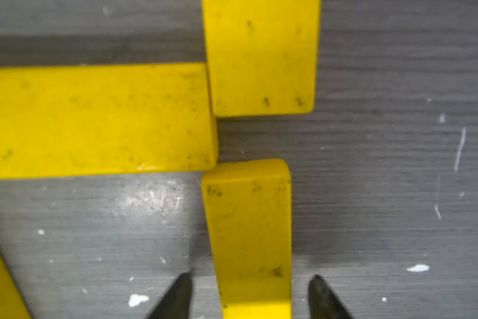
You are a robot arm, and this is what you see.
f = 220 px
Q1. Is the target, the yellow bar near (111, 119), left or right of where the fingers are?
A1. Left

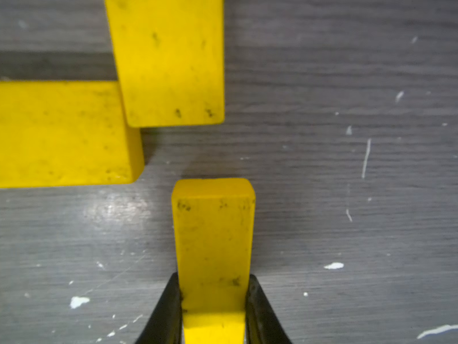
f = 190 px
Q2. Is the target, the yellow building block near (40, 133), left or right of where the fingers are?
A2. Left

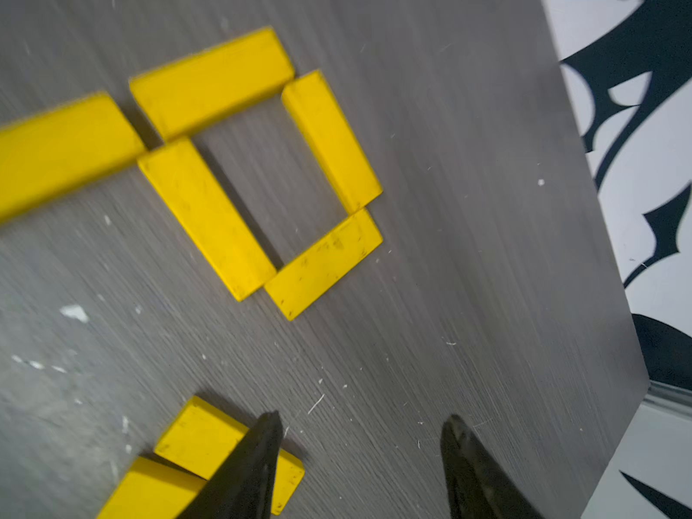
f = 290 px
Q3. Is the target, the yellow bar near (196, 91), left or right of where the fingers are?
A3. Left

